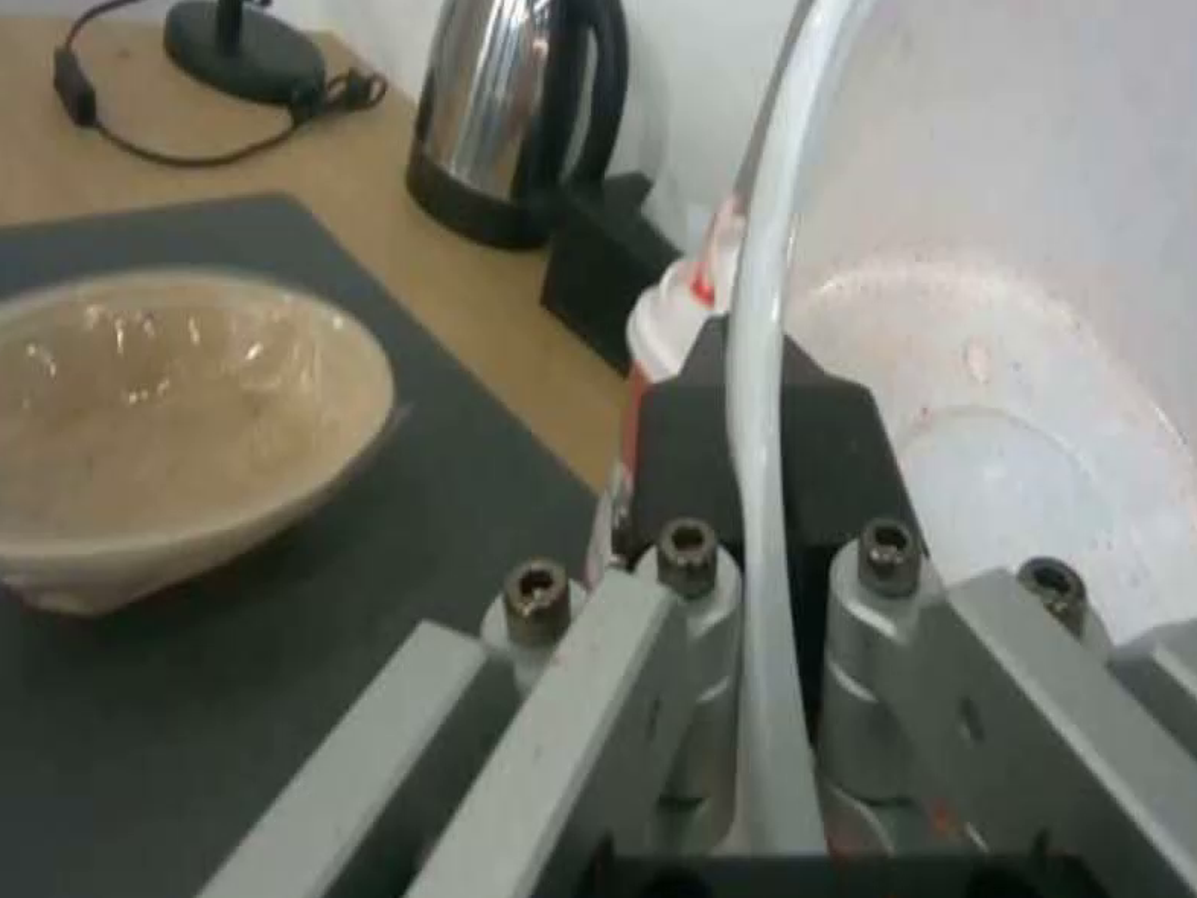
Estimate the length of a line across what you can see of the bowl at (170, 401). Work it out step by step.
Real span ≈ 15.3 cm
Endpoints: (170, 270), (170, 583)
Apparent span = 583 - 270 = 313 px
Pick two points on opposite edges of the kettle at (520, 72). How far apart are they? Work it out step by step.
Real span ≈ 19.3 cm
Endpoints: (431, 52), (624, 96)
Apparent span = sqrt((624 - 431)^2 + (96 - 52)^2) = 198 px
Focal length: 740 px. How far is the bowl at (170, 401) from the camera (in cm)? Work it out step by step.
Depth = focal length * real span / apparent span = 740 * 15.3 / 313 = 36.2 cm
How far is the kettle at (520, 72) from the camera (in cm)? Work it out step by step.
Depth = focal length * real span / apparent span = 740 * 19.3 / 198 = 72.1 cm
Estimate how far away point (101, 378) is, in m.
0.37
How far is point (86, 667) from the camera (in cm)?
32.2
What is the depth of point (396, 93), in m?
0.90
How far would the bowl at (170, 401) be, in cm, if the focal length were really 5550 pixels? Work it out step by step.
Depth = focal length * real span / apparent span = 5550 * 15.3 / 313 = 271.3 cm
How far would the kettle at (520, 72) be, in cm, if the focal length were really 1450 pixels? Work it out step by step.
Depth = focal length * real span / apparent span = 1450 * 19.3 / 198 = 141.3 cm
